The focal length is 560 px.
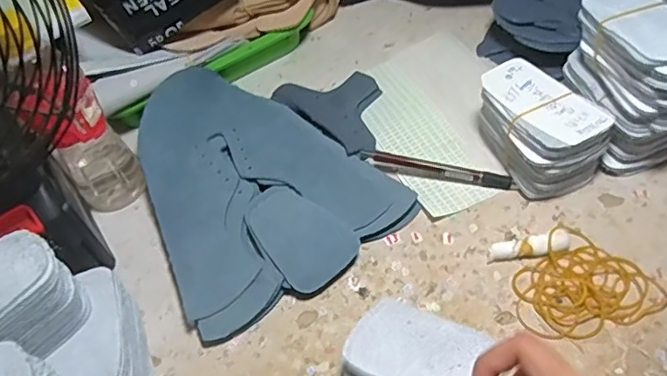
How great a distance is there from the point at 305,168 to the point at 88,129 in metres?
0.182

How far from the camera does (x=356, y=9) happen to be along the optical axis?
25.65 inches

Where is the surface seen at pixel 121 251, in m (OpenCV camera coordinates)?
(-0.184, 0.055, 0.482)

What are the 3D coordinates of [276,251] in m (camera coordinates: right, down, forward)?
(-0.046, 0.050, 0.443)

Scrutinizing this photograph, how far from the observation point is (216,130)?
53.6 centimetres

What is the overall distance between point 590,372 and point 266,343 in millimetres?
225

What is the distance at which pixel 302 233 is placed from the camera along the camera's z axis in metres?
0.450

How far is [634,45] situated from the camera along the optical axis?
1.293 feet

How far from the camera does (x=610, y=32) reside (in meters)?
0.412

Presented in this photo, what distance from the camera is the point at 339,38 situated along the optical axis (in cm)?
62.8

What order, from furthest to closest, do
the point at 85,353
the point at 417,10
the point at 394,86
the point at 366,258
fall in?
1. the point at 417,10
2. the point at 394,86
3. the point at 366,258
4. the point at 85,353

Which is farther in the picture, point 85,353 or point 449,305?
point 449,305

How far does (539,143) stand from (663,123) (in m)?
0.091

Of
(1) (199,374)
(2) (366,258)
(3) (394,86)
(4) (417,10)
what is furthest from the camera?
(4) (417,10)

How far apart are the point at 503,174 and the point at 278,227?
0.644 feet

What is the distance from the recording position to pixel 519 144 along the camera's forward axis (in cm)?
43.7

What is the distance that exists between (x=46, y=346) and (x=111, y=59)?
0.299 m

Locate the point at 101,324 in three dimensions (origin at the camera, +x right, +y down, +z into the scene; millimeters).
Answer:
(-154, 91, 369)

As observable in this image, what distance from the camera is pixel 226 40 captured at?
57.3 cm

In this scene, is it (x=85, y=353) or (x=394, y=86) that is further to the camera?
(x=394, y=86)

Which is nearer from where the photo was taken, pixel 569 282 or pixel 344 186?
pixel 569 282

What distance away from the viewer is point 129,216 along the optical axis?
50.3cm

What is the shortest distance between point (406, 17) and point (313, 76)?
0.134m
